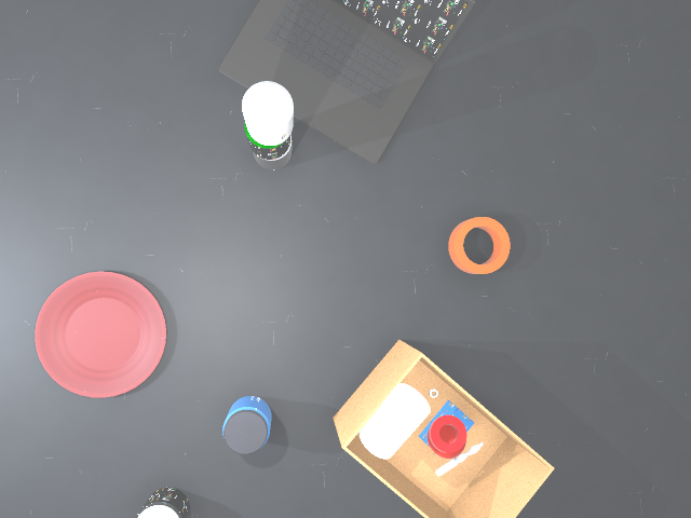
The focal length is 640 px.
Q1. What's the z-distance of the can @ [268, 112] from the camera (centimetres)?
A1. Around 93 cm.

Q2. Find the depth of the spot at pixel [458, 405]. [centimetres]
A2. Around 128 cm.

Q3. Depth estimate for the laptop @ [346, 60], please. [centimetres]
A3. 126 cm or so.

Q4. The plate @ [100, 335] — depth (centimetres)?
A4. About 122 cm from the camera.

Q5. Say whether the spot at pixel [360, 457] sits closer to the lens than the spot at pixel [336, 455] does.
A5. yes

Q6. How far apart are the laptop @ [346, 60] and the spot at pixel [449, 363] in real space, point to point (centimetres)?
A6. It comes to 63 cm.

